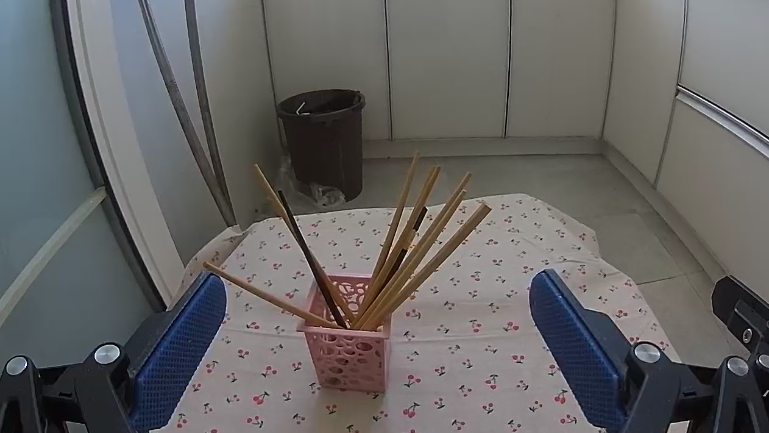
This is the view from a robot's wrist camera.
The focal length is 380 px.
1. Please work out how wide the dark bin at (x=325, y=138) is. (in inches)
8.6 in
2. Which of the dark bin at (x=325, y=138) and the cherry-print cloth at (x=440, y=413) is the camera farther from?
The dark bin
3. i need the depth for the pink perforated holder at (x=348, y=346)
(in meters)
0.296 m
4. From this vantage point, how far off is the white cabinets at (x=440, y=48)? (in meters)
1.158 m
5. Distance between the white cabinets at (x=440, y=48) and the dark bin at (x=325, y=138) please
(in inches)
19.0 in
